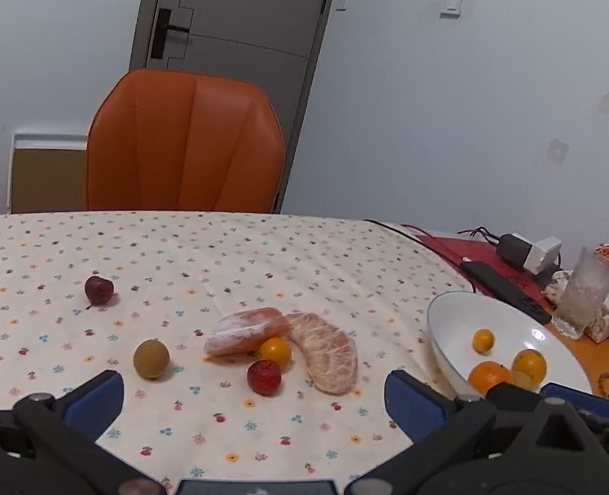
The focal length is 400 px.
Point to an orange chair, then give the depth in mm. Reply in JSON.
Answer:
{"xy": [184, 144], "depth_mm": 954}

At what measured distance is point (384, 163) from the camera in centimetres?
146.0

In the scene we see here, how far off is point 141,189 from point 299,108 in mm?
1255

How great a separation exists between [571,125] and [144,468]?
3.567 ft

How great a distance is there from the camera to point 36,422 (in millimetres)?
68

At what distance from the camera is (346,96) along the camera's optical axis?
5.473 ft

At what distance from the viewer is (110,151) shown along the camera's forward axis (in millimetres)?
816

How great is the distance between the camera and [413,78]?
4.281ft

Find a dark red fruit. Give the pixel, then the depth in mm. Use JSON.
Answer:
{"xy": [99, 290], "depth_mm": 296}

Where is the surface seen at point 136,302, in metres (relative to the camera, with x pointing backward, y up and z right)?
(-0.320, -0.047, -0.145)

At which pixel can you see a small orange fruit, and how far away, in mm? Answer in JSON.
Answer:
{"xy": [275, 351], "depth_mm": 287}

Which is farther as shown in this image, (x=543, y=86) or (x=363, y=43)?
(x=363, y=43)

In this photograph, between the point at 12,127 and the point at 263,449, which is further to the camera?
the point at 12,127

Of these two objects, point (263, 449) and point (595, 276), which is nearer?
point (263, 449)

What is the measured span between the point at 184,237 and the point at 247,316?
203 millimetres

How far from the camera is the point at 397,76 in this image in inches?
54.14

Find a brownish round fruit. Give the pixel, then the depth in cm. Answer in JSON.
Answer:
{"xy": [150, 359], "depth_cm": 24.5}

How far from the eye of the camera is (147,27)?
56.96 inches

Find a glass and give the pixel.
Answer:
(590, 291)

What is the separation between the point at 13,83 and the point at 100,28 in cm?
45.2

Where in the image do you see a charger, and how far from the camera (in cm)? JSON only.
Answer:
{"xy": [528, 250], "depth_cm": 65.5}

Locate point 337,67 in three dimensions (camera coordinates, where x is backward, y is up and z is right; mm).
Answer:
(-1727, 845, 170)

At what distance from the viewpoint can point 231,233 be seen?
494 mm
